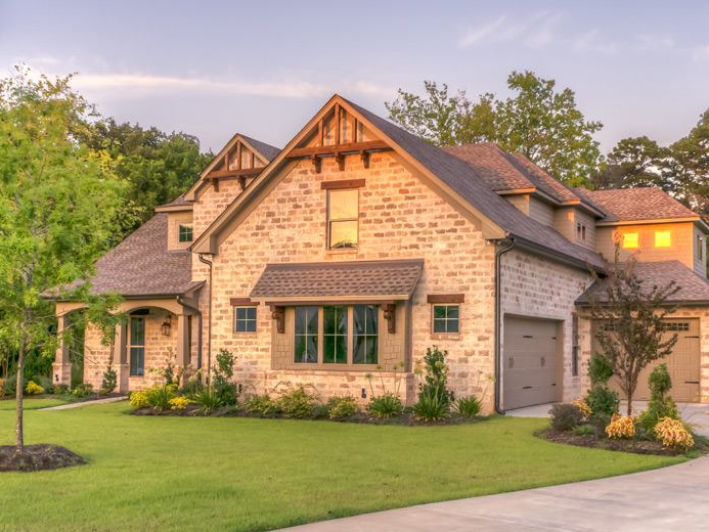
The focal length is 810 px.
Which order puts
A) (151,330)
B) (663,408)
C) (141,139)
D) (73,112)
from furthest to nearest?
(141,139) > (73,112) > (151,330) > (663,408)

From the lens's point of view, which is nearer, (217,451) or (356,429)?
(217,451)

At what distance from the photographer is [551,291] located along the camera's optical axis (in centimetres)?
2179

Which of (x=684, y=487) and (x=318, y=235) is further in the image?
(x=318, y=235)

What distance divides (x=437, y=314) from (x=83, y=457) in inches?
372

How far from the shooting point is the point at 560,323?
22753 mm

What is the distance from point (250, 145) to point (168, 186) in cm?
1865

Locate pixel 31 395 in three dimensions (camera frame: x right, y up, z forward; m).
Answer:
(-9.76, -3.91, 24.01)

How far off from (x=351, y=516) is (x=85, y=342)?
1907 centimetres

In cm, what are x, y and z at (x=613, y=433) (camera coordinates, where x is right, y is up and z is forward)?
(430, -279, 1377)

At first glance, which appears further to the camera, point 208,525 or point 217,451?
point 217,451

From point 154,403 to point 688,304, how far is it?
14.4 metres

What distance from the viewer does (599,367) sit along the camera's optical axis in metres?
17.3

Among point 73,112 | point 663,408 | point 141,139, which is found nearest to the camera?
point 663,408

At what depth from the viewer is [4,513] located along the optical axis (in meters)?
7.81

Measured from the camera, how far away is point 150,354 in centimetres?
2451

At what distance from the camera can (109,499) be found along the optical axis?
28.0 ft

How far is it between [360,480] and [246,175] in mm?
15392

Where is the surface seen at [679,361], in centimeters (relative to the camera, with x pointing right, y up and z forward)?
(910, -268, 2327)

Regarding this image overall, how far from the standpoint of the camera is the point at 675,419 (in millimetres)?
13903

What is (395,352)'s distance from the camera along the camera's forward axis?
18.7m

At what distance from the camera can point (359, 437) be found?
1490 centimetres

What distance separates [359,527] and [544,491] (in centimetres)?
299
